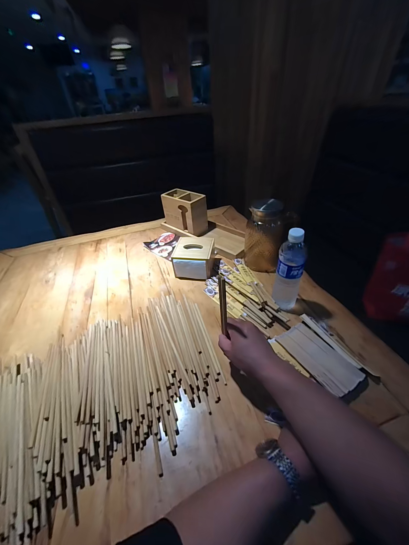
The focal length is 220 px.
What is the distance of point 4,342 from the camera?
56.0 centimetres

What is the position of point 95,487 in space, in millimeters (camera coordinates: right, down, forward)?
(-170, 335, 342)

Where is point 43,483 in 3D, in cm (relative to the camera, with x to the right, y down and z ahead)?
(-24.0, 31.5, 32.8)

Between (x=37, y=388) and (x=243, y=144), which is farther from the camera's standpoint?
(x=243, y=144)

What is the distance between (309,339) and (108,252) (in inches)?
30.42

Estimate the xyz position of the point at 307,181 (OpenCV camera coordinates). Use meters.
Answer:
(0.718, -0.634, 1.536)

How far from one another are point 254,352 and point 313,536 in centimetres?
23.9

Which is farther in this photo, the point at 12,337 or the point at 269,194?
the point at 269,194

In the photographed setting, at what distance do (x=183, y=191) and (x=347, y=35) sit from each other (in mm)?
1353

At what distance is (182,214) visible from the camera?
0.88 meters

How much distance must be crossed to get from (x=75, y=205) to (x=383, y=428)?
1.90 meters

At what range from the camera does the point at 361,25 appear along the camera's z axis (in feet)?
3.93

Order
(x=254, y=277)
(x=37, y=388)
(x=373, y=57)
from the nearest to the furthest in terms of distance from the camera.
(x=37, y=388) < (x=254, y=277) < (x=373, y=57)

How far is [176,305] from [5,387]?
39.5cm

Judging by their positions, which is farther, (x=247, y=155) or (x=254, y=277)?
(x=247, y=155)

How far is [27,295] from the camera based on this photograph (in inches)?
27.43

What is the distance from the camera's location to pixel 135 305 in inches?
25.23

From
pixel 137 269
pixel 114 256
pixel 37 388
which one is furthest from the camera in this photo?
pixel 114 256

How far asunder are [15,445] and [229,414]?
36.9 cm

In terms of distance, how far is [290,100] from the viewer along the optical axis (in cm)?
135.0

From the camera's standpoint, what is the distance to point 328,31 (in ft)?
3.88

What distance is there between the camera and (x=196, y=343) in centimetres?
51.2

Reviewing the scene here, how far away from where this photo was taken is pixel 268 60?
1197 mm
